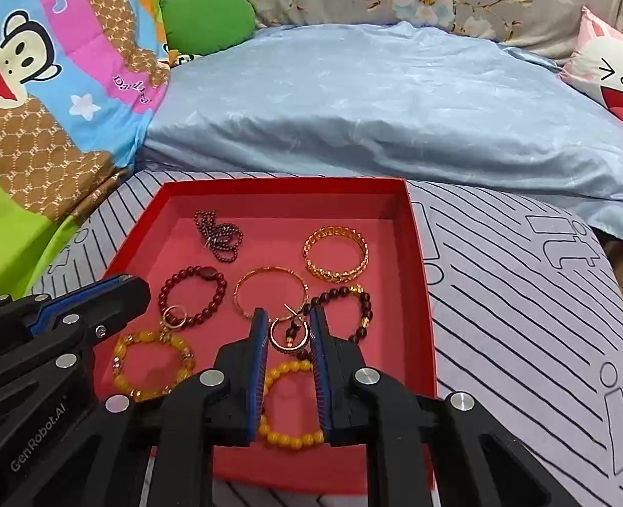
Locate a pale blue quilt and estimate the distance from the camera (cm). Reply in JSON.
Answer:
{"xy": [389, 105], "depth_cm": 41.5}

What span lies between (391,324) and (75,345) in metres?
0.20

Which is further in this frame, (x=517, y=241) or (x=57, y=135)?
(x=57, y=135)

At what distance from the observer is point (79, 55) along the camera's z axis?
1.263ft

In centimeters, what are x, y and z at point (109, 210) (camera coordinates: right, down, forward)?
(-27.1, -5.7, 35.1)

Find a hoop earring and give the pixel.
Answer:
(288, 336)

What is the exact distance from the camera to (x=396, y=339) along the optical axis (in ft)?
0.70

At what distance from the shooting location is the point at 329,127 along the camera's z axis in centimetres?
39.9

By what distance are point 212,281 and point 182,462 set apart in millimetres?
223

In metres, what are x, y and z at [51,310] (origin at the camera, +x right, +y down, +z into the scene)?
(-0.099, 0.023, 0.087)

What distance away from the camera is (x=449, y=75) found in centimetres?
53.3

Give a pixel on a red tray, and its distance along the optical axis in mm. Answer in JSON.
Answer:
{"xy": [419, 256], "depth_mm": 203}

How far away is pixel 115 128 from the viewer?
0.42 m

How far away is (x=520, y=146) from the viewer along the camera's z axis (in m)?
0.35

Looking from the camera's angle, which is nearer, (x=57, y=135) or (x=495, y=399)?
(x=495, y=399)

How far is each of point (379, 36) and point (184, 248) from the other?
2.824 ft

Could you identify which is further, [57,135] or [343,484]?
[57,135]

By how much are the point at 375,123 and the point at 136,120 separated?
40.3 centimetres

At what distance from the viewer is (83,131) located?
38.5 cm

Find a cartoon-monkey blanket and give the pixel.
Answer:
(13, 55)

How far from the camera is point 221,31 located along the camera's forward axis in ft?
2.61
